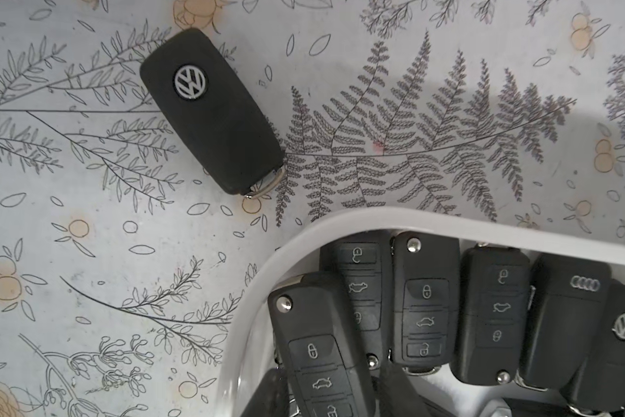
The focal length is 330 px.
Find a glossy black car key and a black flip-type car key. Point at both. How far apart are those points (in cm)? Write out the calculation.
Glossy black car key: pixel (427, 274), depth ≈ 15.1 cm
Black flip-type car key: pixel (197, 90), depth ≈ 13.4 cm
Gap in the image plane ≈ 12.3 cm
Depth gap = 15.1 - 13.4 = 1.7 cm
Distance = sqrt(gap in the image plane^2 + depth gap^2) = sqrt(12.3^2 + 1.7^2) = 12.4 cm
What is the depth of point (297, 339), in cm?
14.3
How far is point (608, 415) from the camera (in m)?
0.186
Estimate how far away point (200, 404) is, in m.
0.170
